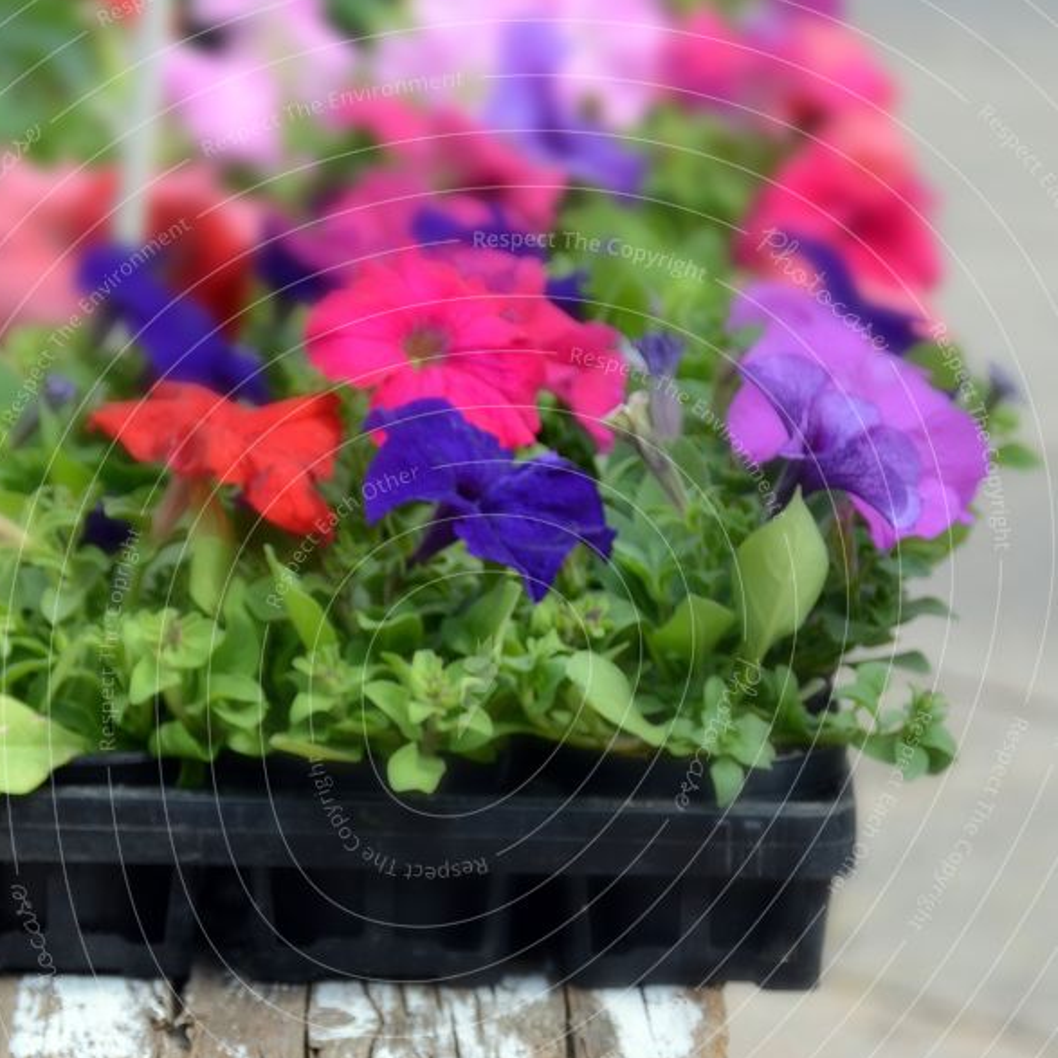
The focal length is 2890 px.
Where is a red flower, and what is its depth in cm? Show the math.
Location: (237, 447)
Edges: (96, 411), (330, 473)
Size in pixels = sqrt((330 - 96)^2 + (473 - 411)^2) = 242 px
True size: about 6.1 cm
Distance = focal length * true size / size in pixels = 2890 * 6.1 / 242 = 72.8 cm
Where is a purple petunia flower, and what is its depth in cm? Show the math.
Location: (853, 419)
Edges: (732, 319), (970, 518)
Size in pixels = sqrt((970 - 732)^2 + (518 - 319)^2) = 310 px
True size: about 7.7 cm
Distance = focal length * true size / size in pixels = 2890 * 7.7 / 310 = 71.8 cm
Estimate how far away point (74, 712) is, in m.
0.733
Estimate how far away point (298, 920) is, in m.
0.734
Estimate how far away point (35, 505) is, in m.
0.775
